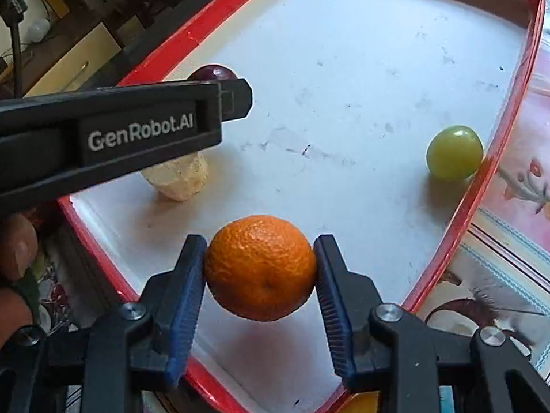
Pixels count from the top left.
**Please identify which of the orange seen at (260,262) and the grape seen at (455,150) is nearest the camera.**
The orange.

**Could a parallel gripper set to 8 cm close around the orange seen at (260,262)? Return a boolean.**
True

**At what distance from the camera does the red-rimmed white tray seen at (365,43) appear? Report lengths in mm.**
205 mm.

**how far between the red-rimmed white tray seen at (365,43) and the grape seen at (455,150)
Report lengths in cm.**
10.2 cm.

